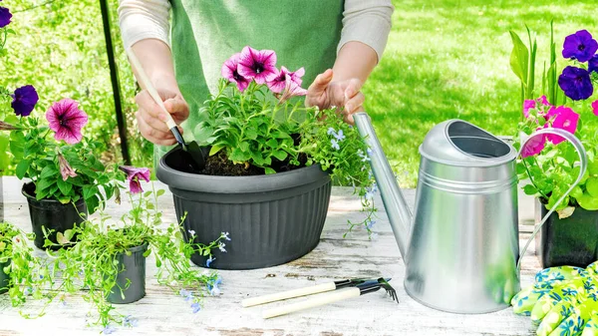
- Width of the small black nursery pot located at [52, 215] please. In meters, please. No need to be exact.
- approx. 0.08 m
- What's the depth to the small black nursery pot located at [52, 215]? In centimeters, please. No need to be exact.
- approx. 170 cm
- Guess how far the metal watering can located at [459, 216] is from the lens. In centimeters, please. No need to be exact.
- approx. 148 cm
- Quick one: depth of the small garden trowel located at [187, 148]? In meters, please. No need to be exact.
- approx. 1.68 m
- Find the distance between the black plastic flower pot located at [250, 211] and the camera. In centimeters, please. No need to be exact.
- approx. 162 cm
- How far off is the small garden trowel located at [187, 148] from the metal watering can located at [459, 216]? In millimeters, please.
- approx. 454 mm
